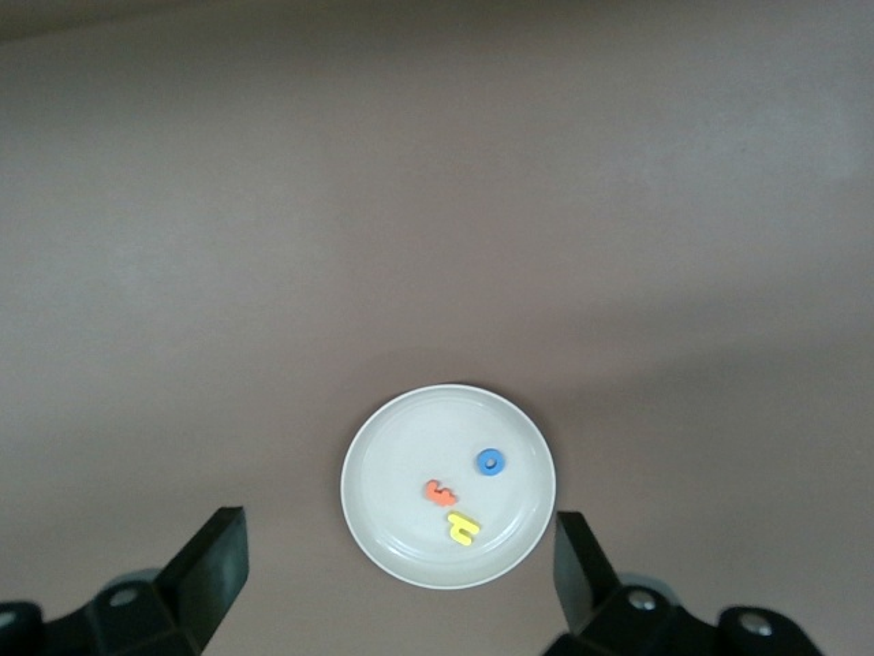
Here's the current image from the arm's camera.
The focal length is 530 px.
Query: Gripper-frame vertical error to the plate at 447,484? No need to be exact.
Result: Down by 13 cm
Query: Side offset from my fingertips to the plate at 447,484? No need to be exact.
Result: Right by 2 cm
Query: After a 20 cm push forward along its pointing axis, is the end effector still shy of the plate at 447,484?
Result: Yep
